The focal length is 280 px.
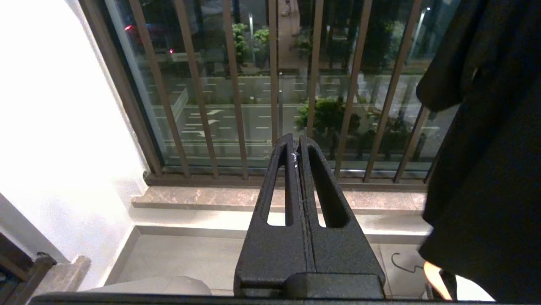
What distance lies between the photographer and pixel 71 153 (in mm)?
919

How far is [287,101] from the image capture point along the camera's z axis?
943mm

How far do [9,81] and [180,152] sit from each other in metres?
0.533

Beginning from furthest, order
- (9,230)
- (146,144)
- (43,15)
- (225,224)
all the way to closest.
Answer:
(225,224) > (146,144) > (9,230) > (43,15)

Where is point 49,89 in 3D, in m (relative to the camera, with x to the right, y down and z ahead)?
(-0.662, -0.190, 0.809)

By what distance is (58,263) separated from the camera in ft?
3.170

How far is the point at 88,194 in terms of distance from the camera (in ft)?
3.321

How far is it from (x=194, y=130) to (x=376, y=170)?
0.758 metres

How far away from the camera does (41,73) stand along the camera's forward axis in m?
0.779

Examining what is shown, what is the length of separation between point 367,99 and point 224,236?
2.870 ft

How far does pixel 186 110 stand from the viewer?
1.005m

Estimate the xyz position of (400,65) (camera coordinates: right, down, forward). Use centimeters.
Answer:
(39.0, -26.6, 83.1)

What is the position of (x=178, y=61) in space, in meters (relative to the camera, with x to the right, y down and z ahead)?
(-0.301, -0.295, 0.885)

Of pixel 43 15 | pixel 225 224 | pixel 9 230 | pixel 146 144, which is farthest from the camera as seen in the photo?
pixel 225 224

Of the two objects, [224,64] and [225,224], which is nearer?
[224,64]

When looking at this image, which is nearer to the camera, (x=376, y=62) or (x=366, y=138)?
(x=376, y=62)

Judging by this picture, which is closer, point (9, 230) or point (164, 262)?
point (9, 230)

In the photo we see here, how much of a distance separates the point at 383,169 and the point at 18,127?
1233 mm

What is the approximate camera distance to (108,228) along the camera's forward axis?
1125 mm

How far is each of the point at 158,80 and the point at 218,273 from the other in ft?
2.697

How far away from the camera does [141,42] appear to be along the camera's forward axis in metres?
0.884

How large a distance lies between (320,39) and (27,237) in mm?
1110

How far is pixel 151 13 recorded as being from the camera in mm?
797
